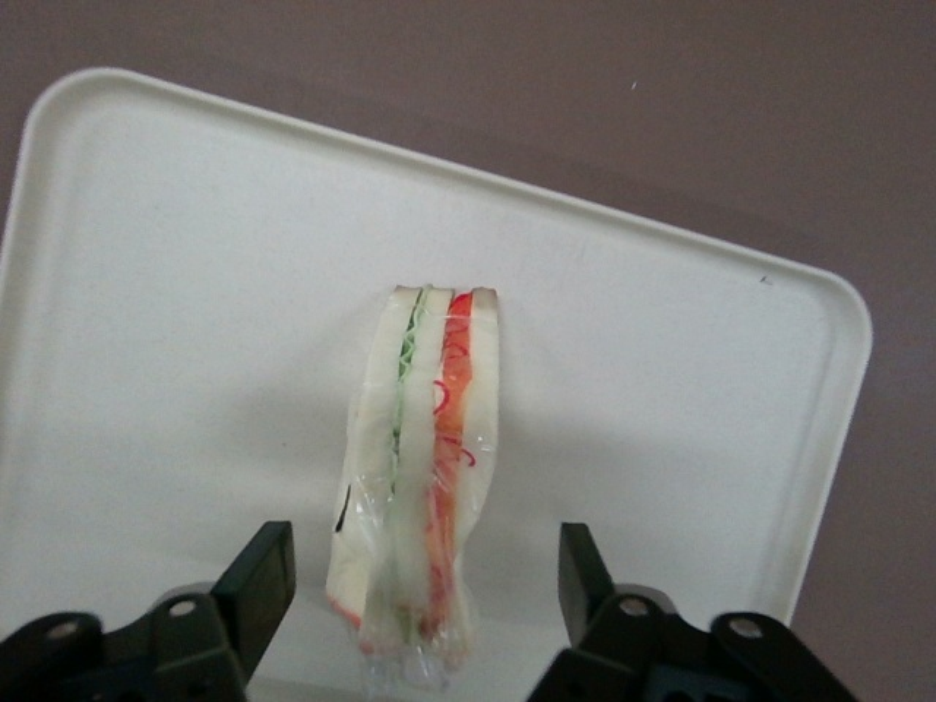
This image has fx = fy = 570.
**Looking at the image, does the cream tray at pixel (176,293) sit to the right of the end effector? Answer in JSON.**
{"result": false}

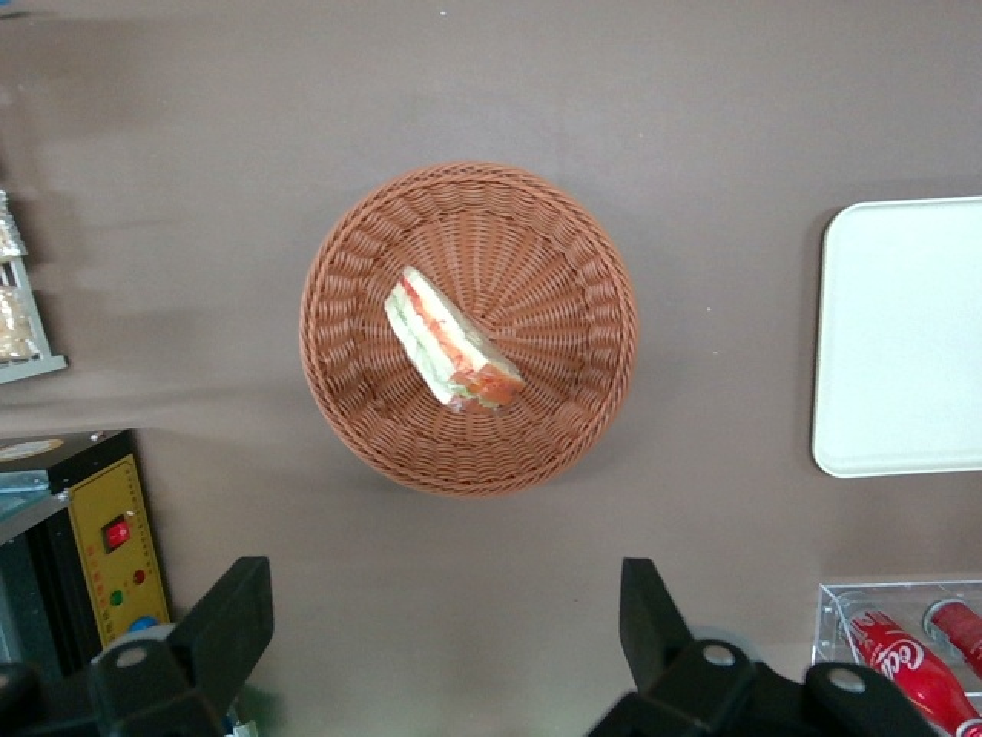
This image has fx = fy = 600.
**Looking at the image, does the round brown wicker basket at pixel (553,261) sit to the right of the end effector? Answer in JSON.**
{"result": true}

